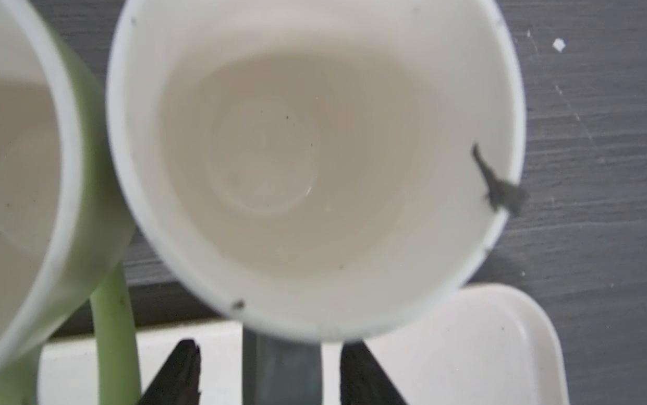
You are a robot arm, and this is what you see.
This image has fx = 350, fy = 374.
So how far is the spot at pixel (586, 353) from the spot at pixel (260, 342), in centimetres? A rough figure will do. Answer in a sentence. The distance from the spot at pixel (586, 353) to the spot at pixel (260, 342) is 21 centimetres.
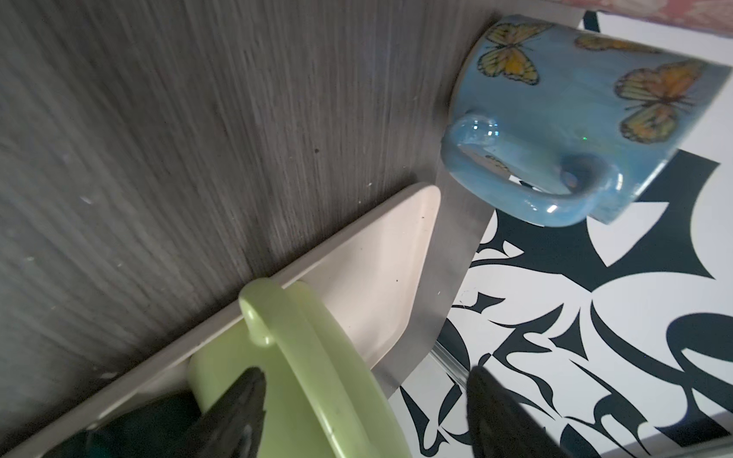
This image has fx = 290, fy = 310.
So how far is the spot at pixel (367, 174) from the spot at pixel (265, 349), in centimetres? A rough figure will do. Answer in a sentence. The distance from the spot at pixel (367, 174) to the spot at pixel (265, 349) is 11 centimetres.
